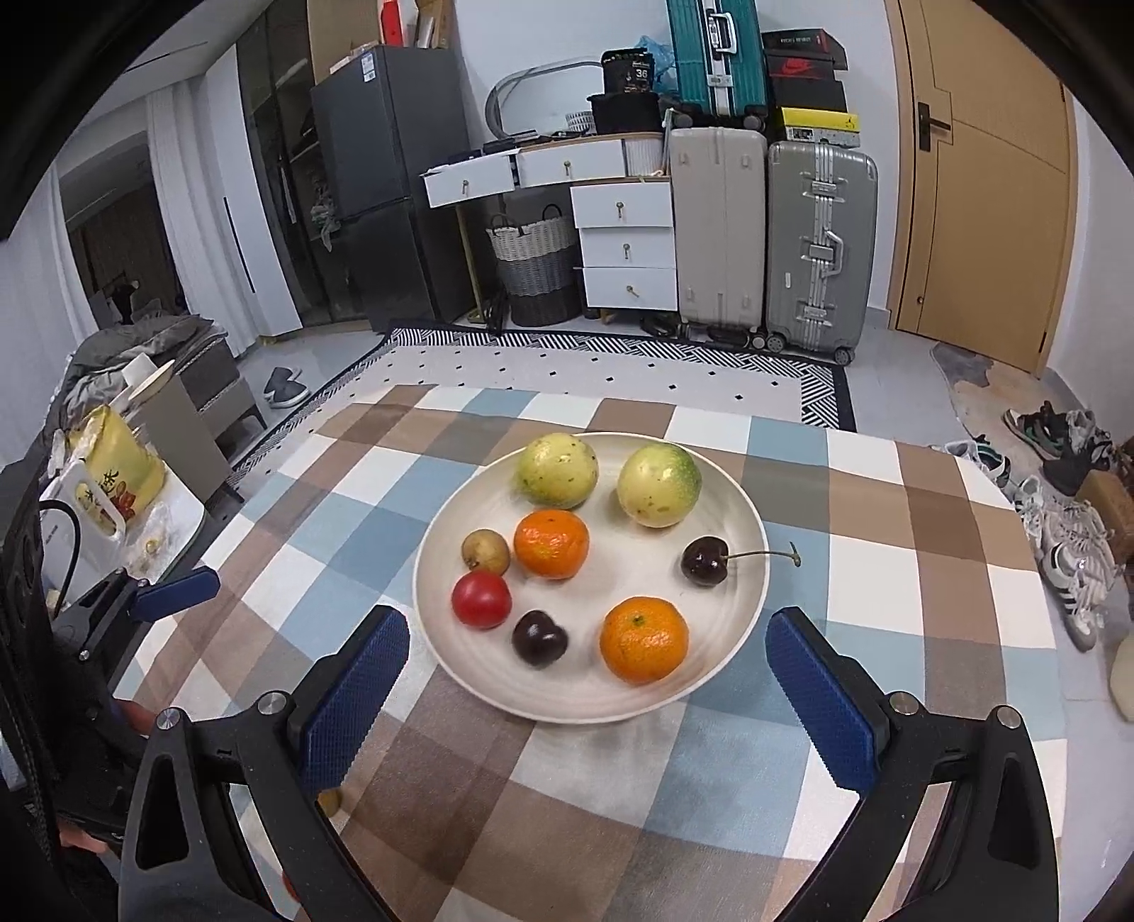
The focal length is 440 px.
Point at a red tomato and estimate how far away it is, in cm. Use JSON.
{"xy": [482, 600], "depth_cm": 26.7}
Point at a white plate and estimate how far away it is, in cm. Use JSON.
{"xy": [631, 558], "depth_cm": 31.3}
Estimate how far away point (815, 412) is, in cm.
137.6
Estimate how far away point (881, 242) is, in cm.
173.9
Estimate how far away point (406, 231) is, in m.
2.098
